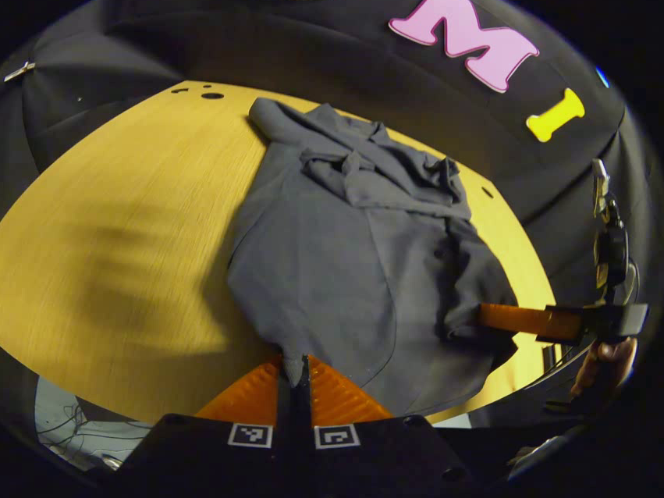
Q: What distance is the grey cloth garment at column 343, row 260 from the camera at? Report lengths in mm. Digits only.
A: 249
Q: Estimate the distance between the camera and the spot at column 179, row 378. Report lengths in mm. Digits only.
A: 127
Q: Would you say the spot at column 133, row 131 sits under 700 millimeters away from the camera? Reply YES or NO.
A: YES
Q: distance camera the spot at column 372, row 286
Report lengths in mm. Digits only.
A: 241
Q: i need the depth for the spot at column 447, row 182
Report lengths in mm. Digits only.
A: 392
